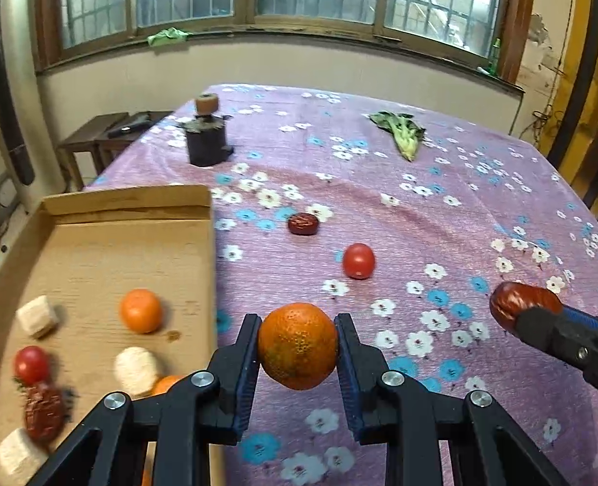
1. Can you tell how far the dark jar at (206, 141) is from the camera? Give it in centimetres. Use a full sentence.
Looking through the camera, the dark jar at (206, 141) is about 35.5 cm away.
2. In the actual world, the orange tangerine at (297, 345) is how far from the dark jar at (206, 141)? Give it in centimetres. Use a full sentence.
The distance from the orange tangerine at (297, 345) to the dark jar at (206, 141) is 32.9 cm.
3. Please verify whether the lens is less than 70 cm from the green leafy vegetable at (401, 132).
yes
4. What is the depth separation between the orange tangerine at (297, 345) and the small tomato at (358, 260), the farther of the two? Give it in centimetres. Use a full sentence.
The range offset of the small tomato at (358, 260) beyond the orange tangerine at (297, 345) is 14.8 cm.
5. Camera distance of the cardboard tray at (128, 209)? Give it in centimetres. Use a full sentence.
The photo places the cardboard tray at (128, 209) at a depth of 27.1 cm.
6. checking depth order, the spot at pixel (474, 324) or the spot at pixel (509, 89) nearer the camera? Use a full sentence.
The nearer to the camera, of the spot at pixel (474, 324) and the spot at pixel (509, 89), is the spot at pixel (474, 324).
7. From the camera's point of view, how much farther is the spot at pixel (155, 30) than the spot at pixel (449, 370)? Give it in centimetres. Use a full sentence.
Compared with the spot at pixel (449, 370), the spot at pixel (155, 30) is farther from the lens by 93.5 cm.
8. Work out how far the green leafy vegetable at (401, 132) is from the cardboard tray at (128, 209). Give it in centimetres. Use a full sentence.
In the real scene, the green leafy vegetable at (401, 132) and the cardboard tray at (128, 209) are separated by 43.5 cm, point to point.
